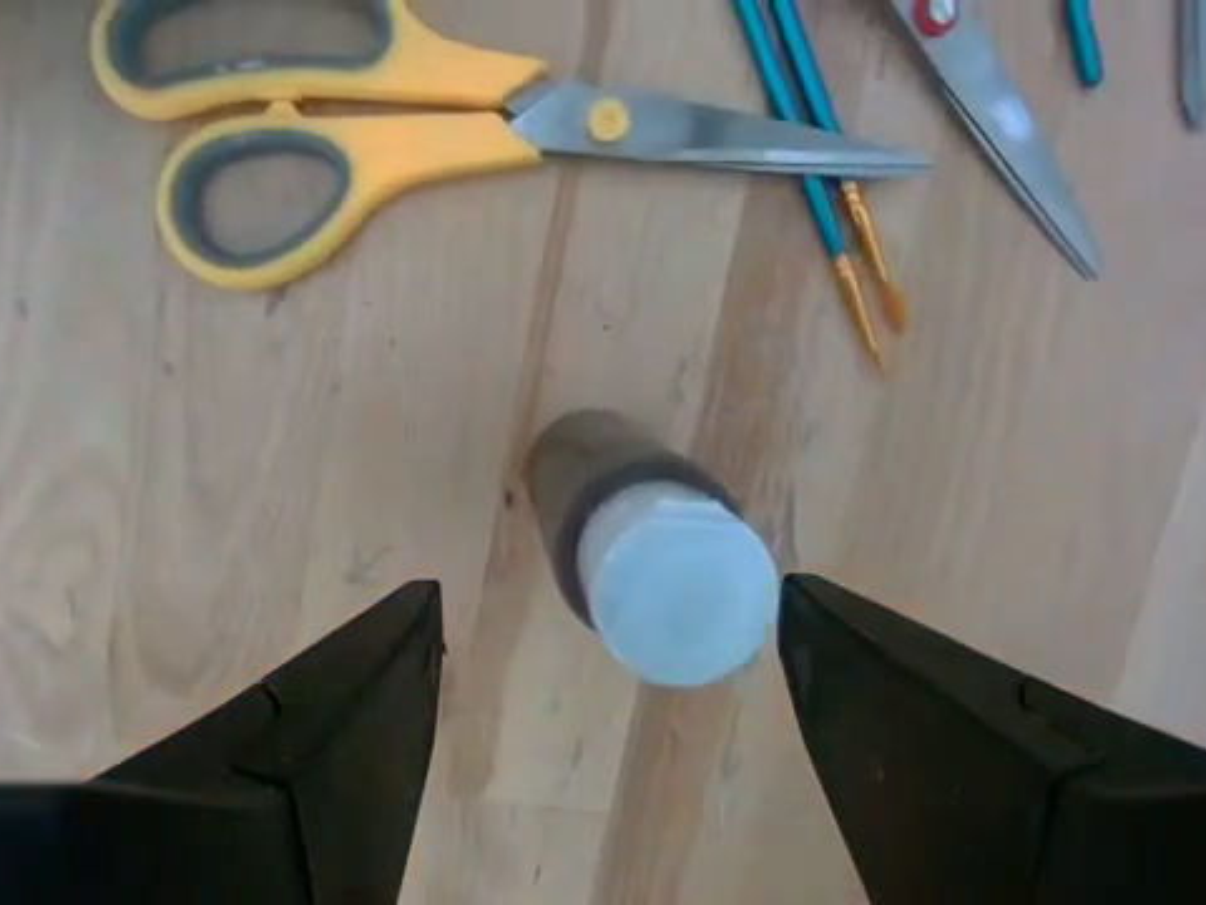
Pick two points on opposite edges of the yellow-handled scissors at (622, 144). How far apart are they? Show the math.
Real size ≈ 16.4 cm
Edges: (182, 144), (870, 144)
Size in the image = 870 − 182 = 688 px
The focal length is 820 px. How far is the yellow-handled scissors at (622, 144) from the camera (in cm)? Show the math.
Depth = focal length × real size ÷ size in the image = 820 × 16.4 ÷ 688 = 19.5 cm
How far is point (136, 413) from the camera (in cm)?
20.2
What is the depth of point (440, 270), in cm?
20.1
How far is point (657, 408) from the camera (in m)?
0.212
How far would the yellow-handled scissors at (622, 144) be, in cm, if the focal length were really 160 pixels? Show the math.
Depth = focal length × real size ÷ size in the image = 160 × 16.4 ÷ 688 = 3.8 cm
